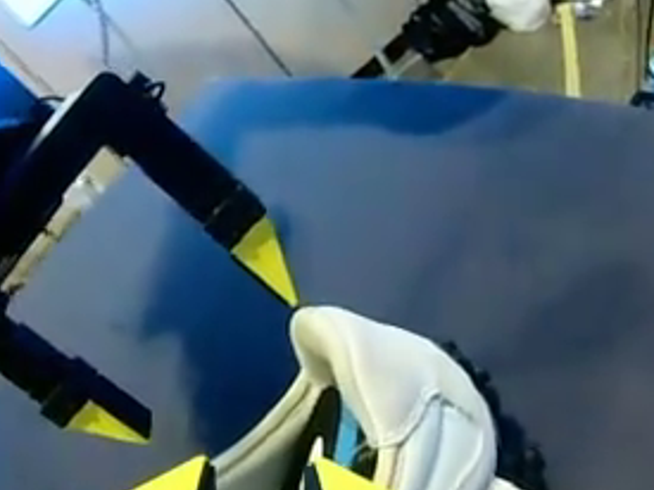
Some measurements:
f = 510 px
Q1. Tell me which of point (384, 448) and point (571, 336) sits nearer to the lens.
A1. Point (384, 448)

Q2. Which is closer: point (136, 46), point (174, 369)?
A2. Point (174, 369)

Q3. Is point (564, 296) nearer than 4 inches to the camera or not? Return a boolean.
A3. False

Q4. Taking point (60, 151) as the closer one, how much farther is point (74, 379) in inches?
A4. 1.3 inches

